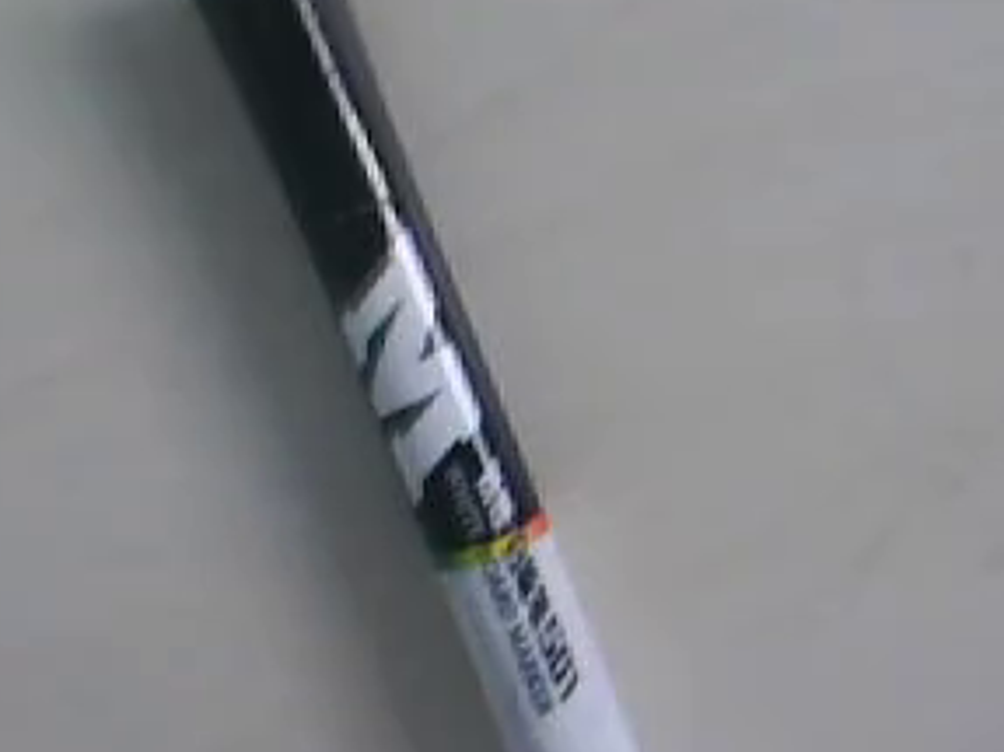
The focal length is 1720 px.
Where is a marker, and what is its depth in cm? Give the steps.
Position in the image: (278, 12)
Edge pixels: (415, 510), (527, 468)
Span in pixels = √((527 − 415)² + (510 − 468)²) = 120 px
Actual span ≈ 1.4 cm
Depth = focal length × actual span ÷ span in pixels = 1720 × 1.4 ÷ 120 = 20.1 cm
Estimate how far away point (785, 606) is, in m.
0.218
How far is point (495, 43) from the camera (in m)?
0.201
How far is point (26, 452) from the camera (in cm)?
20.9
